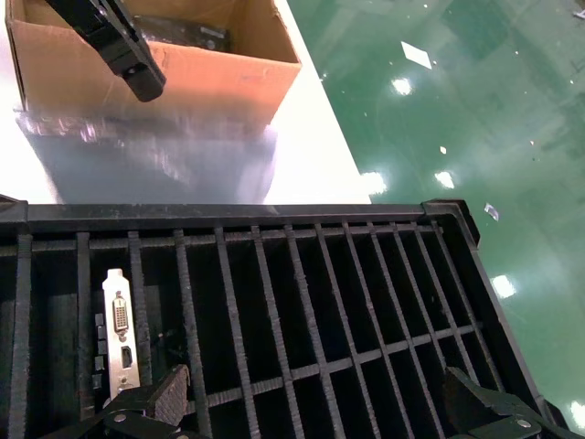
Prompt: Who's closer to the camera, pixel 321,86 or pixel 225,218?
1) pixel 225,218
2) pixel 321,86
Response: 1

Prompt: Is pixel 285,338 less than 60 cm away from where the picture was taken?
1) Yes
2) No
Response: 1

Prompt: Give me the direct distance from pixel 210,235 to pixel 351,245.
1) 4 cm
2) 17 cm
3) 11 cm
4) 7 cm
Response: 2

